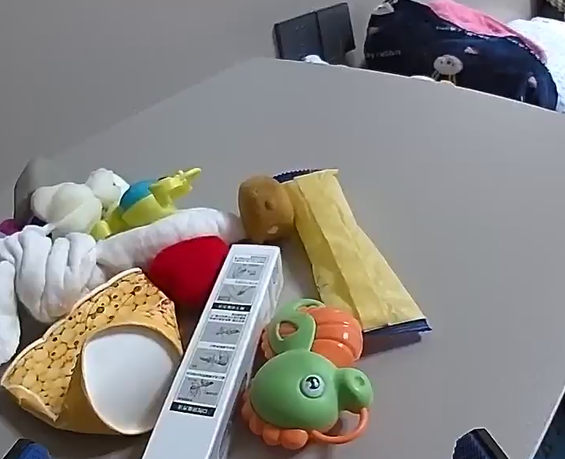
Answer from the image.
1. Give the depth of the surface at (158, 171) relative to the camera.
~40.6 centimetres
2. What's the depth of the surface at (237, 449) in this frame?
~19.0 centimetres
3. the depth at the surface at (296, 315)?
~21.5 centimetres
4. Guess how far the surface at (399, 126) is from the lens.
~41.4 centimetres
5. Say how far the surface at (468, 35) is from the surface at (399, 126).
~36.2 centimetres
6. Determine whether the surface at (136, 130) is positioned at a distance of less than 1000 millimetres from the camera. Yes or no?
Yes
